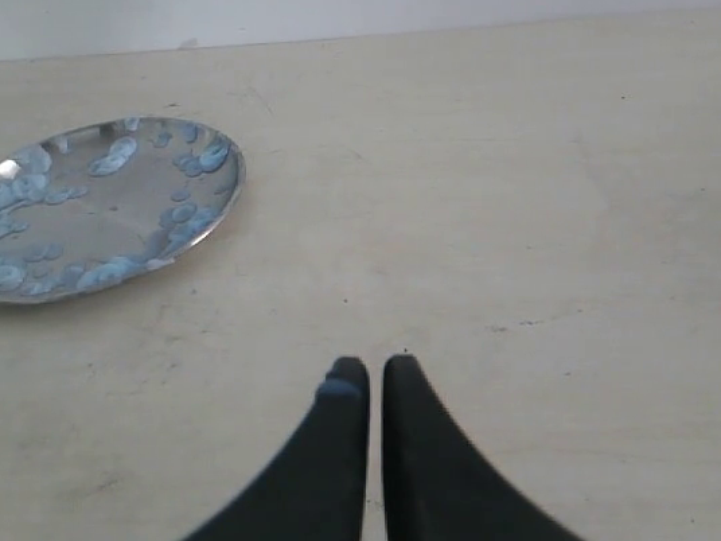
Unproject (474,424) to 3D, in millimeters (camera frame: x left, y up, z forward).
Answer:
(-52, -69, 305)

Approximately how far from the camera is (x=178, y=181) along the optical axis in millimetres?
485

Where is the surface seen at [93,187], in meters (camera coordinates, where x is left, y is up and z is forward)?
(0.195, 0.061, 0.491)

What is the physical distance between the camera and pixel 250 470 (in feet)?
0.989

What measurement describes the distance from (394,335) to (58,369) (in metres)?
0.177

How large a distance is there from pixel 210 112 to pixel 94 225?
159 millimetres

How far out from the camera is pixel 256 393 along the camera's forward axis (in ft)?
1.092

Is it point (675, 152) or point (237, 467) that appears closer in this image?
point (237, 467)

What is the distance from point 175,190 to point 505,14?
0.364 metres

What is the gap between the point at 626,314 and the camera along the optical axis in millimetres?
342

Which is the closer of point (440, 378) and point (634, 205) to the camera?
point (440, 378)

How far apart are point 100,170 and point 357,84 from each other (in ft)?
0.730

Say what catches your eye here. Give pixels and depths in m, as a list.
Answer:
- steel plate [89, 206]: 0.474 m

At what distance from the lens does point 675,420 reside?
294 millimetres

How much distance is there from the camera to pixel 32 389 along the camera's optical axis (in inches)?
13.88

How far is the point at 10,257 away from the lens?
1.436ft

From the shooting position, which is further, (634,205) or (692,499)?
(634,205)

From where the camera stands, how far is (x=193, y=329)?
0.371 metres
